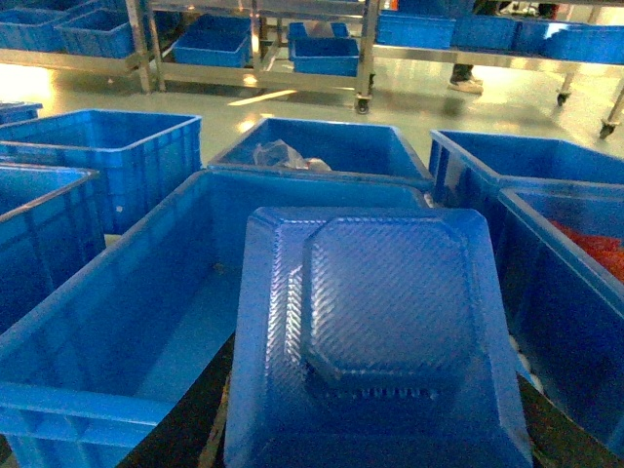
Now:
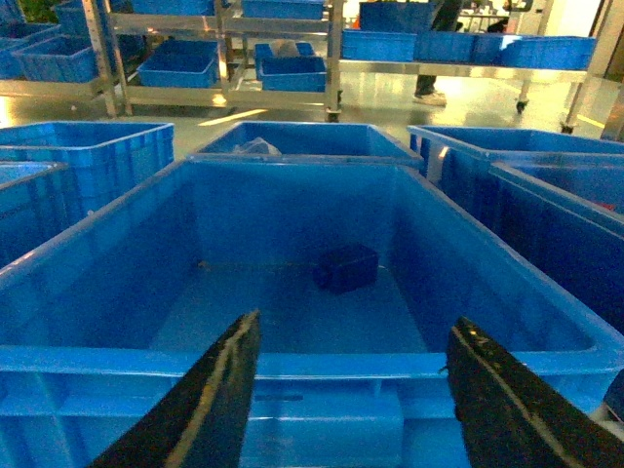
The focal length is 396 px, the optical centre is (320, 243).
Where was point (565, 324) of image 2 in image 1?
hidden
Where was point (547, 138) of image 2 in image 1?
[569, 155]
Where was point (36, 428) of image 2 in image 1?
[63, 447]
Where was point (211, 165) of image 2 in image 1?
[229, 177]
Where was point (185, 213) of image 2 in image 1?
[203, 222]
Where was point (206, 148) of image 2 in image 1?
[227, 155]
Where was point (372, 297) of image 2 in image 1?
hidden
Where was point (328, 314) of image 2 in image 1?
hidden
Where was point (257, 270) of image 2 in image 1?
hidden
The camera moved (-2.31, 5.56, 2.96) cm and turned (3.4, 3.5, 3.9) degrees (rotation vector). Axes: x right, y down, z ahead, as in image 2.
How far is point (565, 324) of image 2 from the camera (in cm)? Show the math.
Same point in image 1: hidden, so can't triangulate
Estimated depth: about 20.5 cm
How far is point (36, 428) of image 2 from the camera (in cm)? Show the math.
Same point in image 1: (63, 447)
Lens distortion: small
Corrected for the turn = (63, 447) rotated by (-3.4, -3.5, -3.9) degrees = (34, 507)
Shift in y = 507 - 428 = 79 px
Pixels from centre = 507 - 243 = 264 px
Depth = (focal length * move down - pixels from centre * move ahead) / shift = (396 * 5.56 - 264 * 2.96) / 79 = (2201.76 - 781.44) / 79 = 1420.32 / 79 = 18.0 cm
